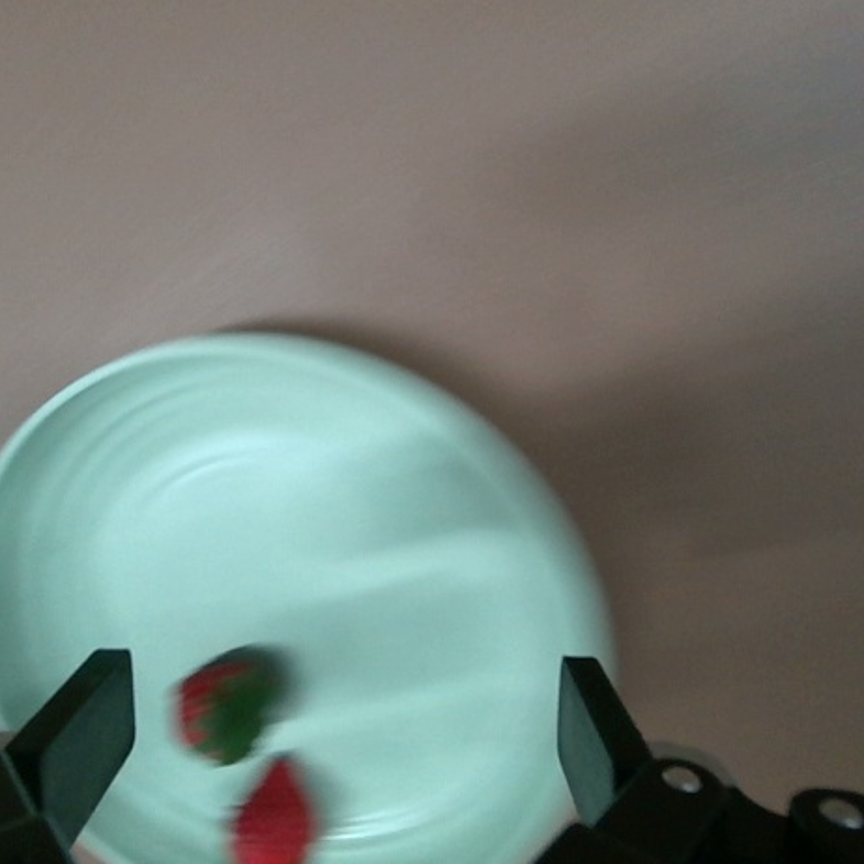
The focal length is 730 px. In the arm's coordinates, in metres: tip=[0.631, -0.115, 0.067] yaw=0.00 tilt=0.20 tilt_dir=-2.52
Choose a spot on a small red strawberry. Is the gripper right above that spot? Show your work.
Small red strawberry: pixel (227, 700)
Spot straight below the gripper: (391, 585)
Gap right in the image ≈ -0.054 m
Gap up in the image ≈ -0.040 m
Image right, in the arm's axes = (cos(yaw), sin(yaw)) = (cos(0.00), sin(0.00)) = (1.000, 0.000)
Image up, in the arm's axes = (-sin(yaw), cos(yaw)) = (0.000, 1.000)
Move = gap right × image right + gap up × image up = -0.054 × (1.000, 0.000) + (-0.040) × (0.000, 1.000) = (-0.054, -0.040) m
Target = tip + move = (0.631, -0.115) + (-0.054, -0.040) = (0.577, -0.155) m
Length of the move = √((-0.054)² + (-0.040)²) = 0.067 m
Lined up (within 0.02 m)? 0.067 ≥ 0.02, so no
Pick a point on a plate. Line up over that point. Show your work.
Plate: pixel (223, 490)
Spot straight below the gripper: (391, 585)
Gap right in the image ≈ -0.052 m
Gap up in the image ≈ 0.030 m
Image right, in the arm's axes = (cos(yaw), sin(yaw)) = (cos(0.00), sin(0.00)) = (1.000, 0.000)
Image up, in the arm's axes = (-sin(yaw), cos(yaw)) = (0.000, 1.000)
Move = gap right × image right + gap up × image up = -0.052 × (1.000, 0.000) + 0.030 × (0.000, 1.000) = (-0.052, 0.030) m
Target = tip + move = (0.631, -0.115) + (-0.052, 0.030) = (0.579, -0.085) m
Length of the move = √((-0.052)² + 0.030²) = 0.060 m
Already lined up (within 0.02 m)? 0.060 ≥ 0.02, so no
